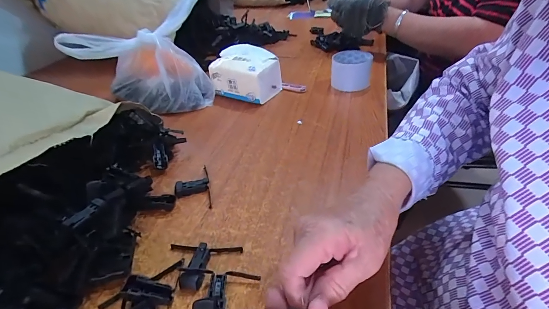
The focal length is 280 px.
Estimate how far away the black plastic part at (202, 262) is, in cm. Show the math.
Opposite edges: (180, 288), (242, 247)
Real span ≈ 8.0 cm
Span in the image = sqrt((242 - 180)^2 + (288 - 247)^2) = 74 px
Distance from the camera = focal length * real span / span in the image = 280 * 8.0 / 74 = 30.3 cm
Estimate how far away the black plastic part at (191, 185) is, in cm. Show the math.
Opposite edges: (176, 182), (211, 208)
Real span ≈ 6.3 cm
Span in the image = sqrt((211 - 176)^2 + (208 - 182)^2) = 44 px
Distance from the camera = focal length * real span / span in the image = 280 * 6.3 / 44 = 40.1 cm
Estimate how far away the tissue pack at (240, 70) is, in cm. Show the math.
Opposite edges: (208, 72), (280, 72)
Real span ≈ 15.8 cm
Span in the image = 280 - 208 = 72 px
Distance from the camera = focal length * real span / span in the image = 280 * 15.8 / 72 = 61.4 cm
